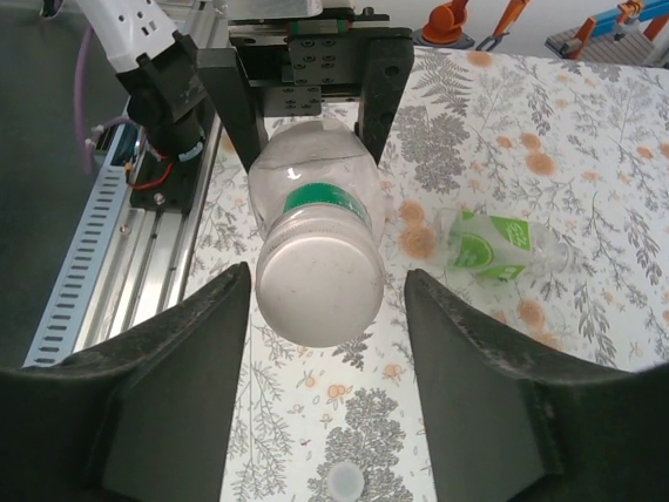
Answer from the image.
Counting everything to the gripper's right as seen by the camera, is the bottle seen at (x=485, y=244) one of the things counted?
=> Yes
Seen from the reverse side of a transparent slide of this photo, which side of the bottle seen at (x=485, y=244) is the white cap seen at (x=321, y=268) on: right or left?
=> Right
If the camera may only move in a straight line, which of the bottle seen at (x=485, y=244) or the white cap seen at (x=321, y=268) is the longer trip to bump?
=> The bottle
Imagine walking toward the camera from a point far beyond both objects along its line of sight. Which would you reach second, the white cap seen at (x=321, y=268) or the bottle seen at (x=485, y=244)?
=> The white cap
